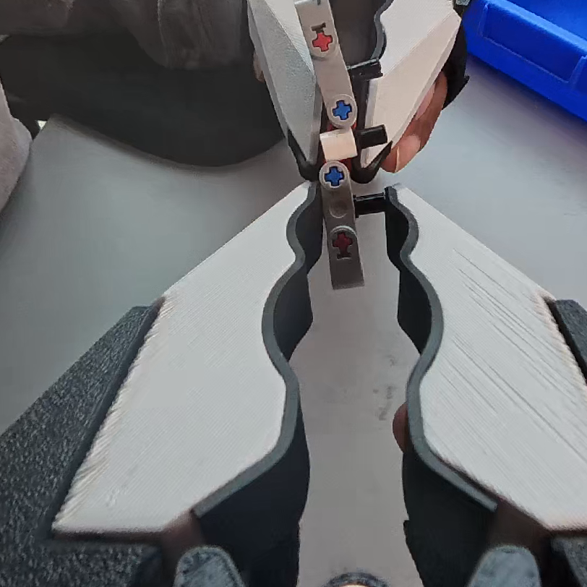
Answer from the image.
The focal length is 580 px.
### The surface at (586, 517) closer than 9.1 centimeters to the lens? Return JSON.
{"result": true}

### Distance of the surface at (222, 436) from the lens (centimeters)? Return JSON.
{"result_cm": 7.6}

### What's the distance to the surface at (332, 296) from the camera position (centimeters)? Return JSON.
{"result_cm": 26.5}

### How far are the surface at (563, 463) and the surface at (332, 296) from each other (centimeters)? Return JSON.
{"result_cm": 19.8}

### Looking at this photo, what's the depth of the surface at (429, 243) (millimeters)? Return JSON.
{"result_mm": 108}

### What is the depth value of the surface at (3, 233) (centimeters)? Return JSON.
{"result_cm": 28.0}

